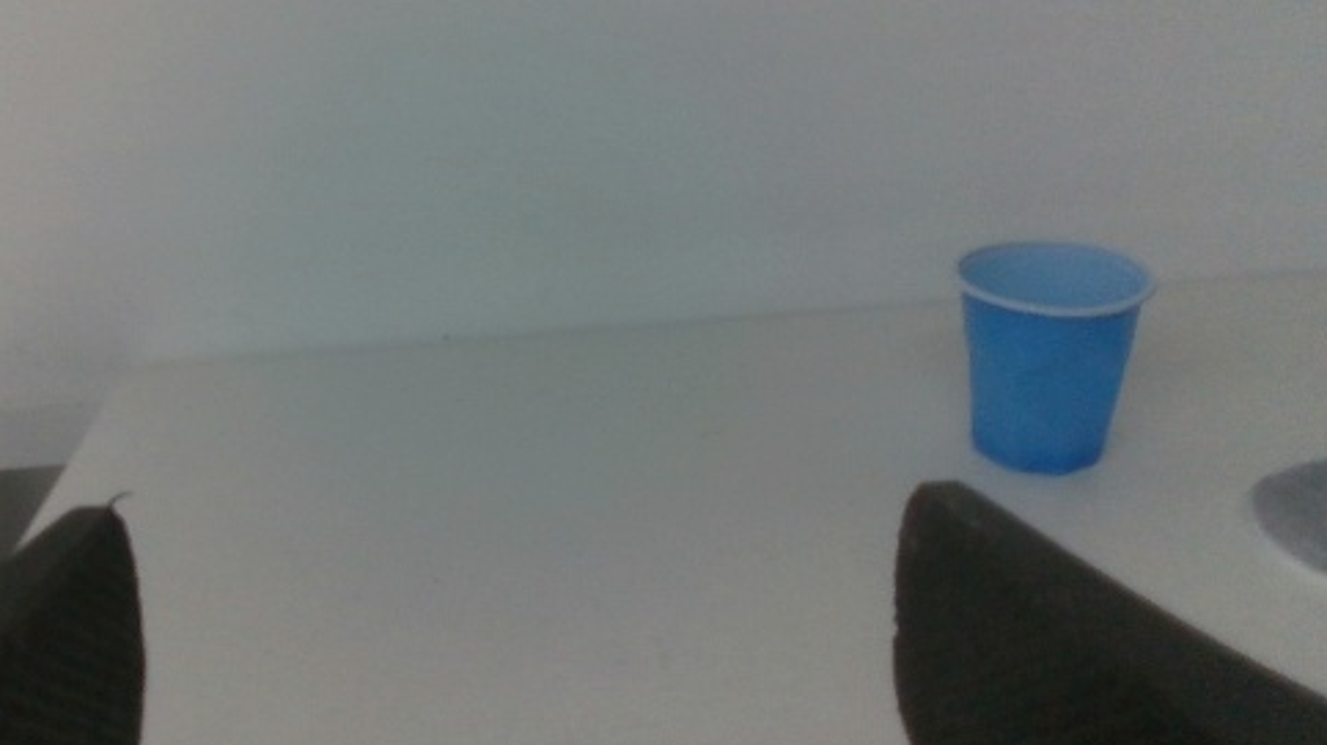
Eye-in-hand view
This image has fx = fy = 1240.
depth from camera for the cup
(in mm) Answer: 481 mm
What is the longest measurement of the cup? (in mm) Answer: 94 mm
